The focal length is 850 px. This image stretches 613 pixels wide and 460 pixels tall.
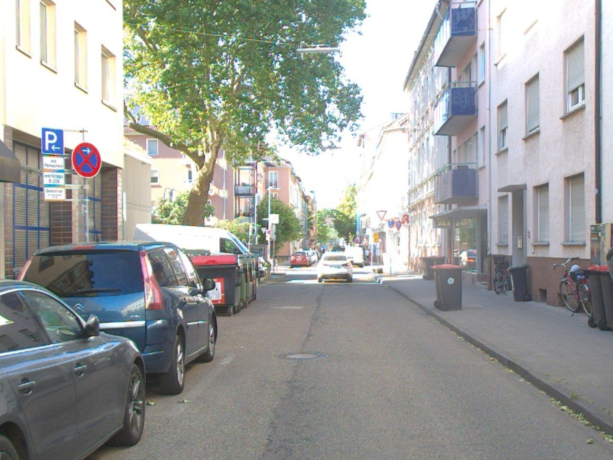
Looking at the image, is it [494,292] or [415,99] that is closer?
[494,292]

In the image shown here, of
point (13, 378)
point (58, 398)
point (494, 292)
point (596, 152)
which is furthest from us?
point (494, 292)

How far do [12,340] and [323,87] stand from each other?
45789 millimetres

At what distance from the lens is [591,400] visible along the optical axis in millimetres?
8125

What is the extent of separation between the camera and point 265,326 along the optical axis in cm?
1737

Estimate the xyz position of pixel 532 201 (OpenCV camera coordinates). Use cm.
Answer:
(598, -71, 2229)

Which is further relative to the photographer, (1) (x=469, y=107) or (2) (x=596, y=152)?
(1) (x=469, y=107)

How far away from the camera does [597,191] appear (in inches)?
649

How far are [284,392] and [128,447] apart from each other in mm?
2705

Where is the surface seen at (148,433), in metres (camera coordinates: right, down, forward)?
(-1.35, 1.66, 7.30)

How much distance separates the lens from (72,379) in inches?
206

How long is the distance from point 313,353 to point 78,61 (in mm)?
12433

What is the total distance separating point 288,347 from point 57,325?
8.19 metres

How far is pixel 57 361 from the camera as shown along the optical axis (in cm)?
511

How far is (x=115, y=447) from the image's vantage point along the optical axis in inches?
270

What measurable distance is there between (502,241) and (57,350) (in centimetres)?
2295

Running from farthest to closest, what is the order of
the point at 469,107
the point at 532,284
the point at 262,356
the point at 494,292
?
1. the point at 469,107
2. the point at 494,292
3. the point at 532,284
4. the point at 262,356

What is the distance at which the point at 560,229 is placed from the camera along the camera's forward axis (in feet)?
64.1

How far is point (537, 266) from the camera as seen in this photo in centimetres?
2179

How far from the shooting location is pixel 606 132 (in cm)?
1619

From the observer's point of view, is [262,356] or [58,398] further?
[262,356]

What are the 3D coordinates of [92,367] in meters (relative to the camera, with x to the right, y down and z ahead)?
(-1.43, 0.88, 5.76)

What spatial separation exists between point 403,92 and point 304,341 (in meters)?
47.0
